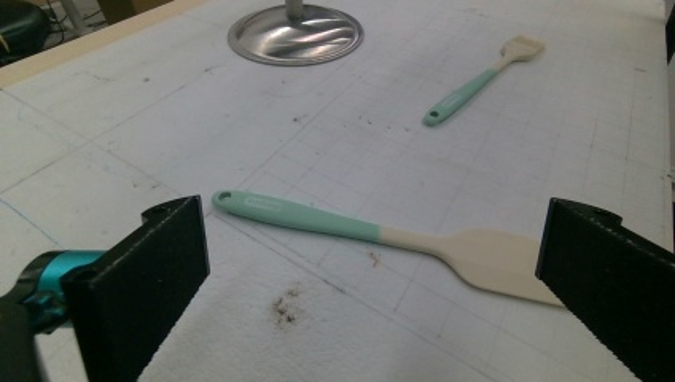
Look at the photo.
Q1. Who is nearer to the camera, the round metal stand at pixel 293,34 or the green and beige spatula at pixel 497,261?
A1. The green and beige spatula

